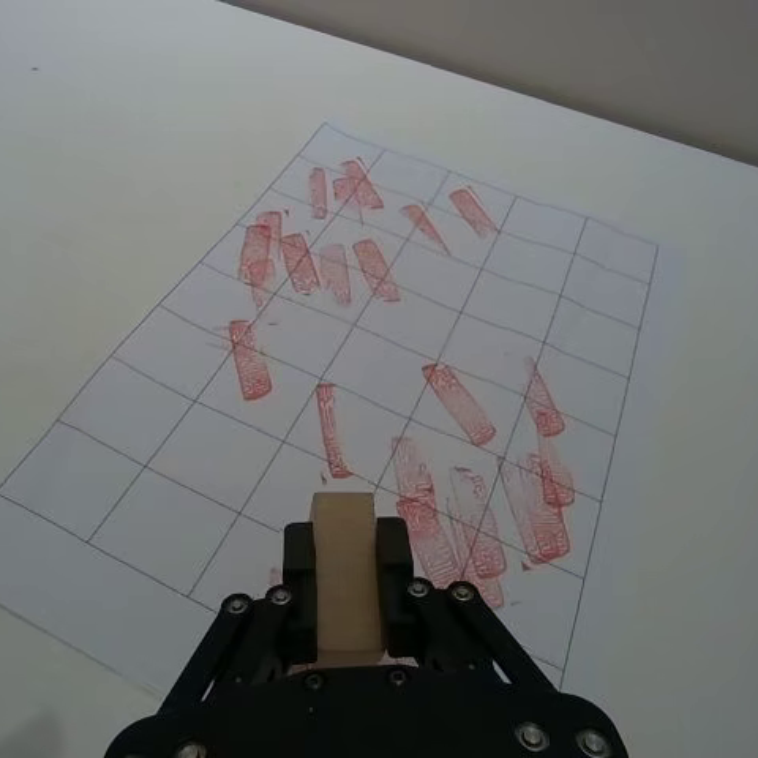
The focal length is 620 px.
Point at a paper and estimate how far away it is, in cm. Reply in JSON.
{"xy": [409, 332], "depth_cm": 27.7}
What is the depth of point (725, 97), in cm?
35.4
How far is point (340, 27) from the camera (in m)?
0.41
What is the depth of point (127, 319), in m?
0.27
